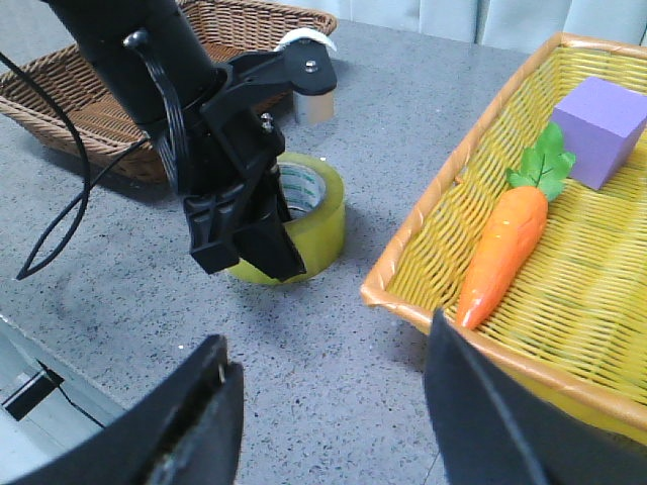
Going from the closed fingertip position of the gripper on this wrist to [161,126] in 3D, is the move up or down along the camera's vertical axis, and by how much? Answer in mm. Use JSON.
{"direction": "up", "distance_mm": 90}

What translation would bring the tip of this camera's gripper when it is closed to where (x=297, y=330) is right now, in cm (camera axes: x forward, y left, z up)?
(23.0, 1.9, -3.8)

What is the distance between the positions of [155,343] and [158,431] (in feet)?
0.948

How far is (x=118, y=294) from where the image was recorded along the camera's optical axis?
1.244 feet

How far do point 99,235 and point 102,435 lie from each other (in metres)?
0.390

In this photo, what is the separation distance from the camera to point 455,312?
0.334m

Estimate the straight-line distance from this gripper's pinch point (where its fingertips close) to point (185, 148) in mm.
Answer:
184

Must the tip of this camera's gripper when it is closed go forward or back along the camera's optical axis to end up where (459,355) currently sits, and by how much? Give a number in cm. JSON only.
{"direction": "back", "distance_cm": 2.2}

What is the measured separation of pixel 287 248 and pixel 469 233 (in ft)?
0.470

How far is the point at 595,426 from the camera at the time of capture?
0.891ft

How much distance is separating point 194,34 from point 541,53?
352 mm

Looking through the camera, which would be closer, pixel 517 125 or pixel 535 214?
pixel 535 214

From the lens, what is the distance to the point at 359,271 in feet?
1.265

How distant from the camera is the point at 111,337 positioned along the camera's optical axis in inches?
13.73

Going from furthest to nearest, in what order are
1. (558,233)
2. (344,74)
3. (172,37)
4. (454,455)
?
1. (344,74)
2. (558,233)
3. (172,37)
4. (454,455)

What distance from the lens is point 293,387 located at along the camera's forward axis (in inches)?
12.39

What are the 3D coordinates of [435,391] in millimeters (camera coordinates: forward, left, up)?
(107, -24, -34)

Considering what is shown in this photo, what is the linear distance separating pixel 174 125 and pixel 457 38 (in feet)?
1.844

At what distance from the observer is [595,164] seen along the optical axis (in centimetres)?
41.1

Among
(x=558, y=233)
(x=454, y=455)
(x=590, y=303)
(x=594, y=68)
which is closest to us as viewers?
(x=454, y=455)

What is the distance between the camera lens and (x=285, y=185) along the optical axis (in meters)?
0.431

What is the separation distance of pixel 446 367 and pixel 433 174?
1.294 ft

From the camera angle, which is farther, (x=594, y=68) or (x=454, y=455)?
(x=594, y=68)

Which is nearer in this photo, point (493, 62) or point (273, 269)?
point (273, 269)

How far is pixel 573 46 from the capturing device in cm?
48.5

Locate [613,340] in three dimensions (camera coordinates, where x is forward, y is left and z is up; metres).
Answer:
(0.321, -0.187, -0.070)

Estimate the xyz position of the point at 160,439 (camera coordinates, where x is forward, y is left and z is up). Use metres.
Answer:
(0.072, 0.023, -0.030)
